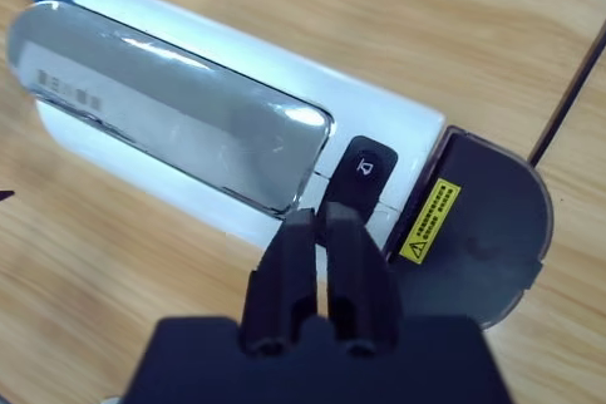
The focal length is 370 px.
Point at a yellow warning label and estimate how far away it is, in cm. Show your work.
Location: (432, 221)
Edge pixels: (409, 260), (450, 182)
Size in pixels = sqrt((450 - 409)^2 + (260 - 182)^2) = 88 px
Physical size: about 4.6 cm
Distance = focal length * physical size / size in pixels = 370 * 4.6 / 88 = 19.3 cm
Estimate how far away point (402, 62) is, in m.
0.360
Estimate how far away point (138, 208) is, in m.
0.428
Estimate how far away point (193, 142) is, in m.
0.166
